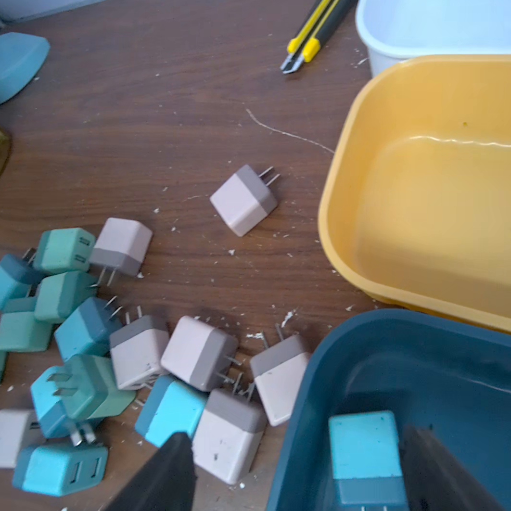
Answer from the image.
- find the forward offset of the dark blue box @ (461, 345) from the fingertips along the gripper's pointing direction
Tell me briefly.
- Something like 8.2 centimetres.
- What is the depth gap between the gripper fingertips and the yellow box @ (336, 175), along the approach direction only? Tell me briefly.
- About 16.6 centimetres.
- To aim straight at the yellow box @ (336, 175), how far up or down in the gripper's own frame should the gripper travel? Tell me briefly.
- Estimate: 4.0 centimetres up.
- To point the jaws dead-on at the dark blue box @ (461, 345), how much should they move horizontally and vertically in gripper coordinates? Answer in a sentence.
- It's 9.5 centimetres to the right and 3.0 centimetres down in the gripper's frame.
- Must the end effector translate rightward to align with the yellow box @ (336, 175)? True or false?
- true
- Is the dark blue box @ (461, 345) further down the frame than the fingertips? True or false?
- False.
